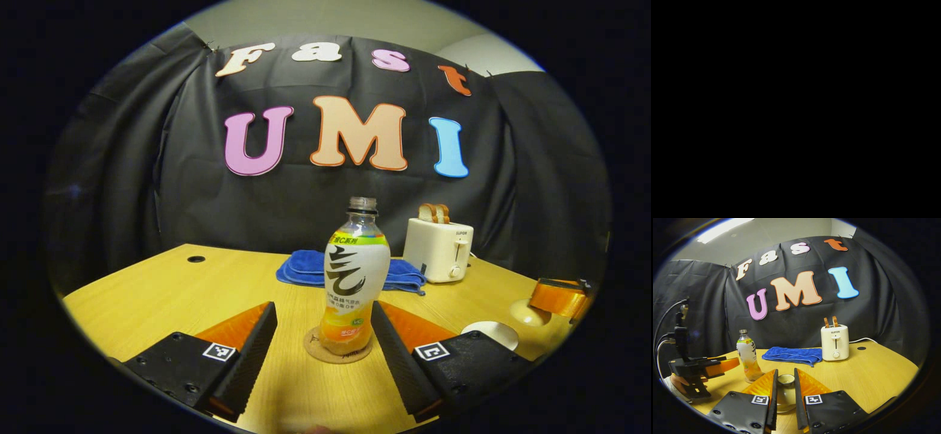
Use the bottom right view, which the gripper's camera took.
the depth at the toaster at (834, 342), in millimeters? The toaster at (834, 342) sits about 375mm away.
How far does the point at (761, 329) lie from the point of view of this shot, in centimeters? Somewhere near 86cm.
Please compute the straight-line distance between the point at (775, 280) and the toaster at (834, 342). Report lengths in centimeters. Estimated: 78cm.
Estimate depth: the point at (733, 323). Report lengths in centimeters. It's roughly 99cm from the lens.
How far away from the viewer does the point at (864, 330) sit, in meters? Its depth is about 0.55m.
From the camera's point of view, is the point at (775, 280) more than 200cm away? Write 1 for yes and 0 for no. 0
